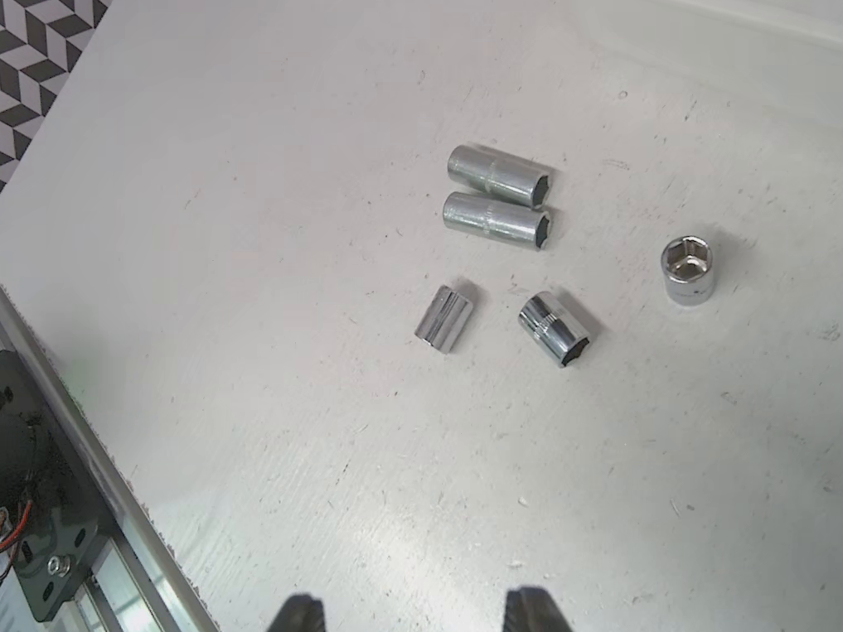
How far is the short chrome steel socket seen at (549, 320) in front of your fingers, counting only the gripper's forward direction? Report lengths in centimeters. 12.5
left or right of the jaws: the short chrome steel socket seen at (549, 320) right
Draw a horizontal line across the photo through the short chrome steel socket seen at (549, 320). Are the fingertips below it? yes
